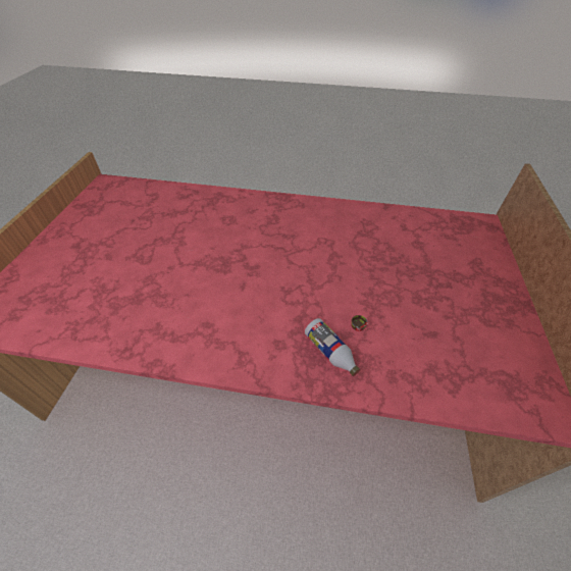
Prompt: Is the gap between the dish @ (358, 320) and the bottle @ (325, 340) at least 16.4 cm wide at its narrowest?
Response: no

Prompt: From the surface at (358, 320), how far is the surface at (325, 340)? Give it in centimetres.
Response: 17.8

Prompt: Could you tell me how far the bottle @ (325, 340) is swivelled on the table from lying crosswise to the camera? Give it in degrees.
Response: 54

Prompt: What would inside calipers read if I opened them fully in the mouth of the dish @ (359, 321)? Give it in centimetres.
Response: 4.7

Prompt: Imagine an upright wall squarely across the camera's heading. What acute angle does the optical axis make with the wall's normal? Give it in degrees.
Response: 48

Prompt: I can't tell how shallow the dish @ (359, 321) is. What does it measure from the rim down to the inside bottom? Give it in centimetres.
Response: 1.6

